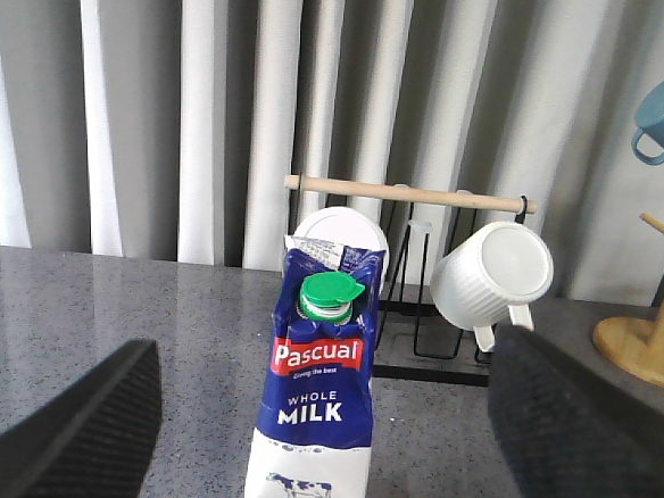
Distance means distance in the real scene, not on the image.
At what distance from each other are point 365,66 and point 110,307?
390 mm

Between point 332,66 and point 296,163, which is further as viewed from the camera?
point 296,163

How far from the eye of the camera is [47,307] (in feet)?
1.955

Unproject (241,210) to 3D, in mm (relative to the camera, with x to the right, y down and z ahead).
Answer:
(-118, -50, 729)

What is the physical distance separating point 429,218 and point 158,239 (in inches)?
13.81

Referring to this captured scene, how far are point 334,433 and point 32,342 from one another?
1.196 ft

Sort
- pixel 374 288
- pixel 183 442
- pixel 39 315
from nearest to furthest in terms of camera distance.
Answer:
pixel 374 288 < pixel 183 442 < pixel 39 315

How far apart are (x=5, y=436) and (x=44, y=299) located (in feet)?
1.958

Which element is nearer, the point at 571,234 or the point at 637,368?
the point at 637,368

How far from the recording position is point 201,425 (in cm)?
46.9

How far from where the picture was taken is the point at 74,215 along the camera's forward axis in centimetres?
72.3

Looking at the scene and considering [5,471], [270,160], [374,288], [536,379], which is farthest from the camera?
[270,160]

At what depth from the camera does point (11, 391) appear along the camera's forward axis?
0.479 metres

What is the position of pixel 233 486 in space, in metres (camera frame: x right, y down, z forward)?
(-0.072, 0.173, 0.418)

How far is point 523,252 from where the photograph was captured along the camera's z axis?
48.7 cm

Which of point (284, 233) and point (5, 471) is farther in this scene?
point (284, 233)

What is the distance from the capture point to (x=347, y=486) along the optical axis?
0.330m

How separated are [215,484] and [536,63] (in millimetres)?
548

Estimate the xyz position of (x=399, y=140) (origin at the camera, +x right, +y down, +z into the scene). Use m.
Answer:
(0.083, -0.133, 0.678)

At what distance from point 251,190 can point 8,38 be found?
0.304 m

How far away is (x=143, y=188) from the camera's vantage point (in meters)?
0.686

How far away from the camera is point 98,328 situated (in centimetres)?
57.3

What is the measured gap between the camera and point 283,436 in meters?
0.310
